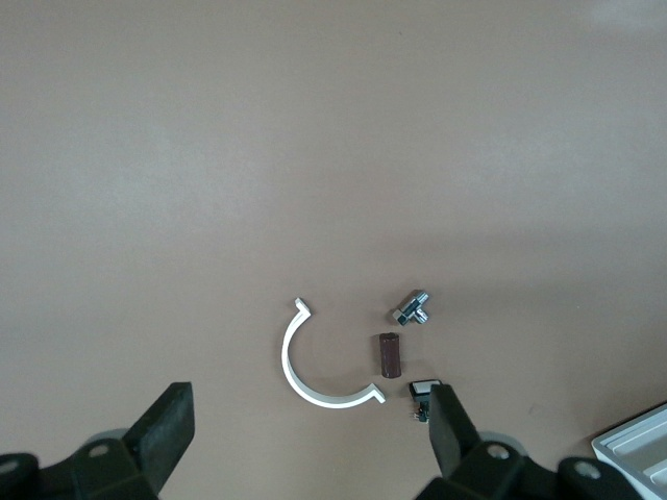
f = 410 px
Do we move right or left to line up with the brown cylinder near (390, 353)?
right
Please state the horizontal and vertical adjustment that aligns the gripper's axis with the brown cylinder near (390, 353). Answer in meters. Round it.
right: 0.09; down: 0.12
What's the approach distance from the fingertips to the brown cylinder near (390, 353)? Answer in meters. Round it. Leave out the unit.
0.41
